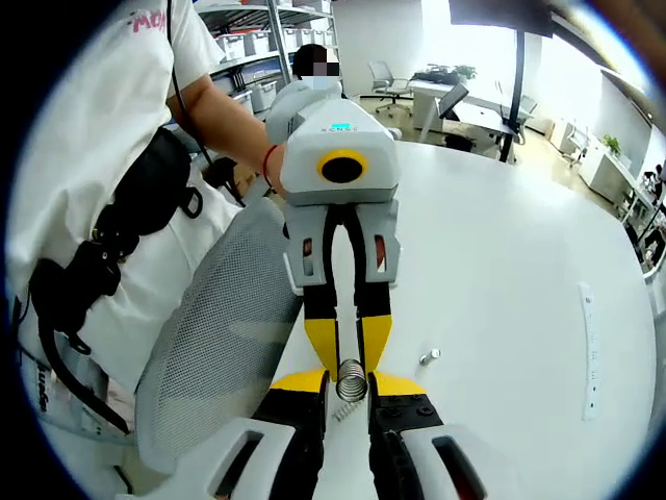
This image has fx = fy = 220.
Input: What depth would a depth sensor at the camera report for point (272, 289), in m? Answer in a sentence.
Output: The camera sees point (272, 289) at a depth of 0.328 m.
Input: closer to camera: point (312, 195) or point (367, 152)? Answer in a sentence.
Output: The nearer to the camera, of point (312, 195) and point (367, 152), is point (367, 152).
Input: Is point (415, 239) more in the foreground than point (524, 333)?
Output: No
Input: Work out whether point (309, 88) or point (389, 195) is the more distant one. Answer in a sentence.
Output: Between point (309, 88) and point (389, 195), the greater distance from the camera belongs to point (389, 195).
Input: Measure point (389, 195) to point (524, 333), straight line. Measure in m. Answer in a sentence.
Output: distance from point (389, 195) to point (524, 333) is roughly 0.332 m
